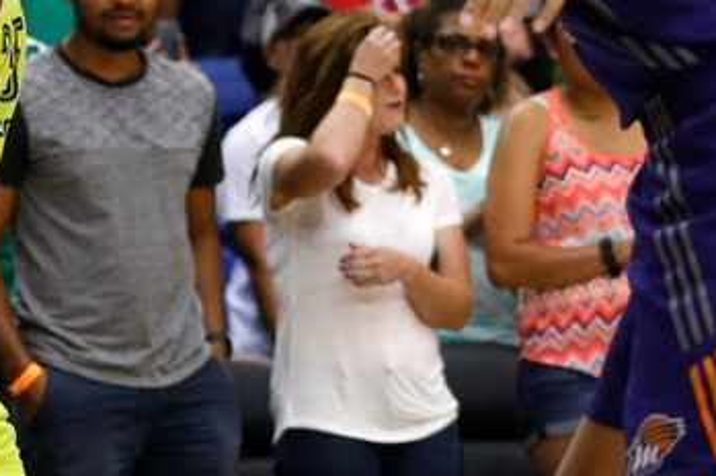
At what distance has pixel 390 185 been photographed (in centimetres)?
1458

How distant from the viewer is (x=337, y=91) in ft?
48.0

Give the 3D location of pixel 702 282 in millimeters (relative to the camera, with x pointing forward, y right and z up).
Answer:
(8432, 545, -70)

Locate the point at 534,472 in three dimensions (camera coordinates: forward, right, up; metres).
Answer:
(15.23, 0.50, -0.67)

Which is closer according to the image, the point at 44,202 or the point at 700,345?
the point at 700,345

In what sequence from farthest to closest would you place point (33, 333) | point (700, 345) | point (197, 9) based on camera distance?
point (197, 9) → point (33, 333) → point (700, 345)

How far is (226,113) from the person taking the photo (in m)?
18.3

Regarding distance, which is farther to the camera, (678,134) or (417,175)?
(417,175)

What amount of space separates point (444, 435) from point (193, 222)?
105 centimetres

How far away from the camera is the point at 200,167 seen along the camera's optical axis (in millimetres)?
14581

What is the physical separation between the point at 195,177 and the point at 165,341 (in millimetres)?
941

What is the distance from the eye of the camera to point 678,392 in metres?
8.43

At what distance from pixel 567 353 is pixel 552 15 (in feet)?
22.1

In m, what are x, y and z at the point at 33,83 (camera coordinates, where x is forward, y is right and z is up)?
(13.93, -0.85, 0.40)

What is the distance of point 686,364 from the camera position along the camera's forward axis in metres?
8.43

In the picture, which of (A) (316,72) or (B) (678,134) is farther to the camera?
(A) (316,72)

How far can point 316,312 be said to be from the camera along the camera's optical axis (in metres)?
14.2

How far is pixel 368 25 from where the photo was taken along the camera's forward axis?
48.2 ft

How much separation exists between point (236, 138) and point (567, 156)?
85.0 inches

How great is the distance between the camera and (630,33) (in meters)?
8.65

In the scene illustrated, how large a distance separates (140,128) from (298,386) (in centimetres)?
80

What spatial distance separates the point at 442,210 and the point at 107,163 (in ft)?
4.31

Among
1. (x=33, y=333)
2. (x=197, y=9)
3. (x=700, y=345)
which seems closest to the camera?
(x=700, y=345)
